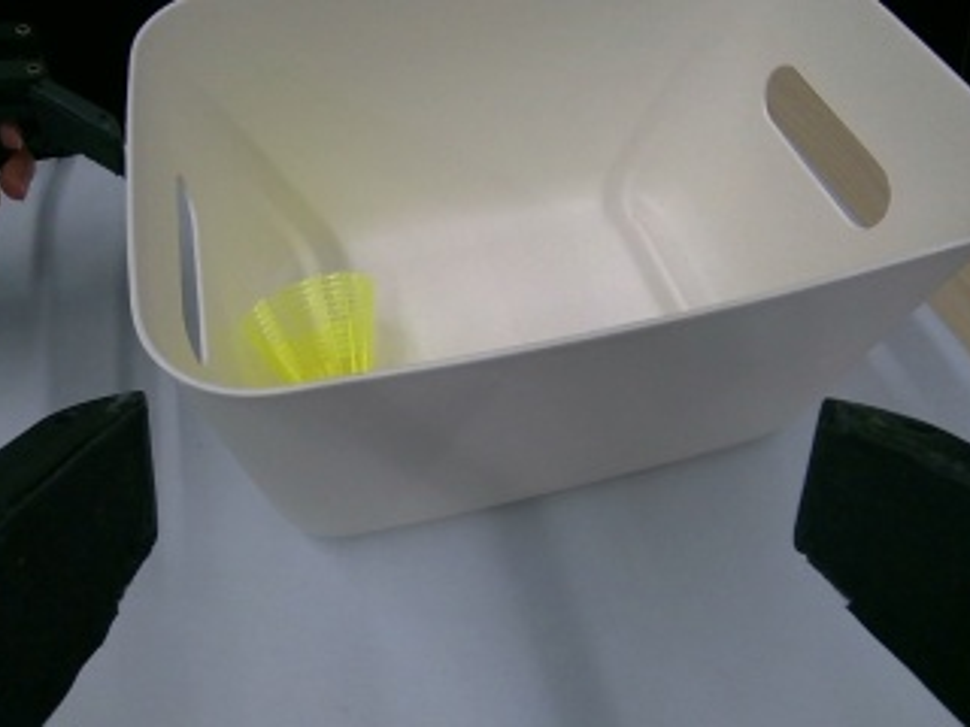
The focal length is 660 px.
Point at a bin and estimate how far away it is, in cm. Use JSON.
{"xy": [647, 192], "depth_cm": 36.9}
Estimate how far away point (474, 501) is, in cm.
26.2
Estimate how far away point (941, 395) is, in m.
0.32
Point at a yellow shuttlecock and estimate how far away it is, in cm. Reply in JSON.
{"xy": [307, 325], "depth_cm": 28.3}
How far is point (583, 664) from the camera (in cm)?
25.9
